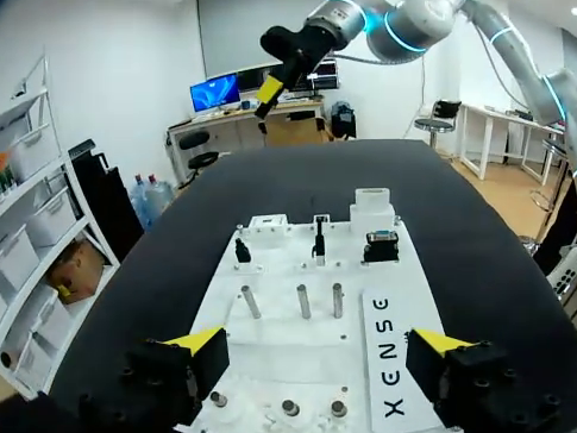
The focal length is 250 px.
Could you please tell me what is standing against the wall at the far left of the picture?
A white shelving unit.
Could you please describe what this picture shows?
A white board with metal pegs and connectors sits on a black table between two gripper fingers, with a robot arm, shelves and a desk with a computer in the background.
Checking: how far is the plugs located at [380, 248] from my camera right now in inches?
Approx. 10.1 inches
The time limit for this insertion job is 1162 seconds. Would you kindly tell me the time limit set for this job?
The time limit for this job is 1162 seconds.
